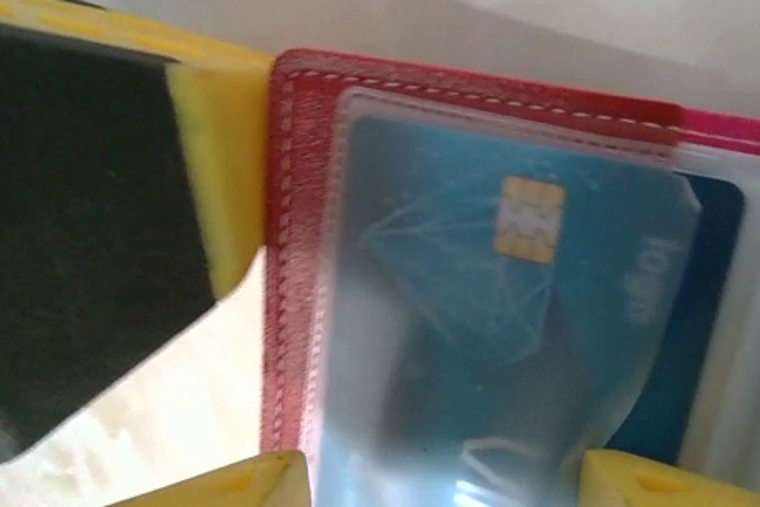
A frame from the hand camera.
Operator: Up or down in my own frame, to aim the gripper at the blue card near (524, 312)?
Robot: The gripper should go up.
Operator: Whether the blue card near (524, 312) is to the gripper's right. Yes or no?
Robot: Yes.
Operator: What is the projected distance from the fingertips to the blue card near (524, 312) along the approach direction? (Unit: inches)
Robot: I'd say 0.5in.
